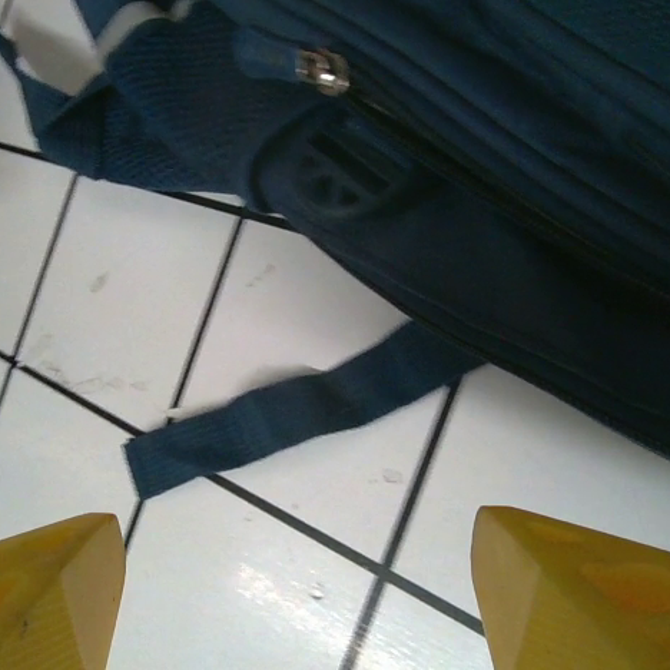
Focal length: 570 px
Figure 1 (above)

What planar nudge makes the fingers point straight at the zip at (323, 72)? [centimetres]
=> right by 0.8, up by 6.8
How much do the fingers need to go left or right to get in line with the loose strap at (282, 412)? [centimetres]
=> left by 0.2
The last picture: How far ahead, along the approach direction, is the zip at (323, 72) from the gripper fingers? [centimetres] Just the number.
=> 9.2
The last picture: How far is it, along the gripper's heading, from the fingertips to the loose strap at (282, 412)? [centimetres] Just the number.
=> 9.9
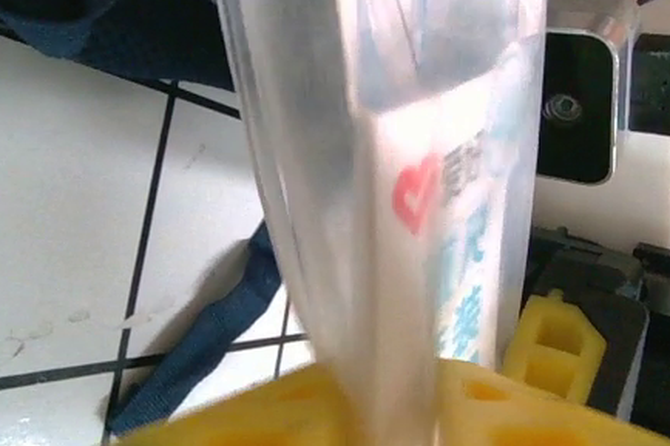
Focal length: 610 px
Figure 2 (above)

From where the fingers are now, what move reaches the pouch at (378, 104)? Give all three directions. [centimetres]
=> left by 0.1, up by 4.4, forward by 0.7
